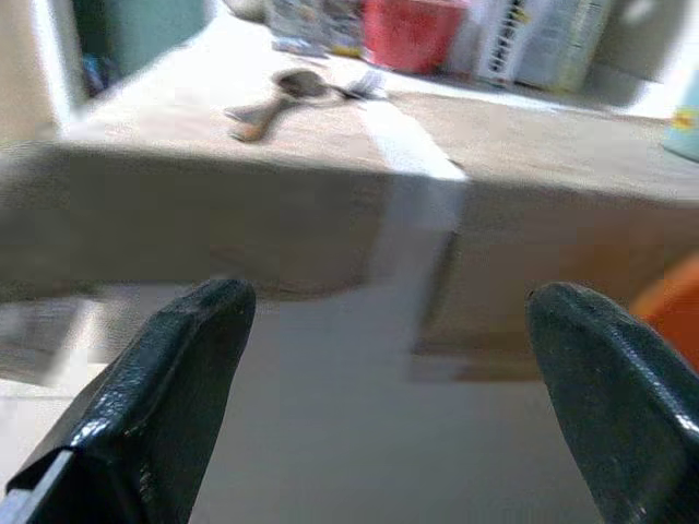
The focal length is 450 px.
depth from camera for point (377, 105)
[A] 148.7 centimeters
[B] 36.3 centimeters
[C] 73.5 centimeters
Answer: B
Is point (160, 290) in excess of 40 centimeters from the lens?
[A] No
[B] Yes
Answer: A
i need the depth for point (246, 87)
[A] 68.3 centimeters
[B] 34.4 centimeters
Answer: B
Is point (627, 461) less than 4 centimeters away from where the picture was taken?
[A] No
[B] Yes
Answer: A
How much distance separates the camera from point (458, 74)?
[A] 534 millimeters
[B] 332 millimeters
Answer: A
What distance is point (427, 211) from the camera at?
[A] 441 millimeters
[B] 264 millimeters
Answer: B
